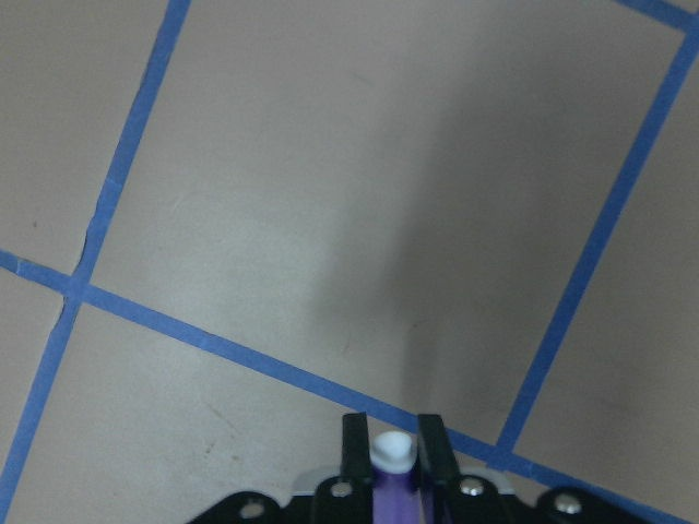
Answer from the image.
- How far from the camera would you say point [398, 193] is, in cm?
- Point [398, 193] sits about 26 centimetres away.
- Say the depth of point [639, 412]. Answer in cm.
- Close to 27 centimetres.
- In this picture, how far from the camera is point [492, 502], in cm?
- It's roughly 11 centimetres from the lens.
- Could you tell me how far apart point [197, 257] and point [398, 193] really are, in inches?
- Estimated: 4 inches.
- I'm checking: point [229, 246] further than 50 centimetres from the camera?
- No
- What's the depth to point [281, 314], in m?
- About 0.27 metres from the camera.
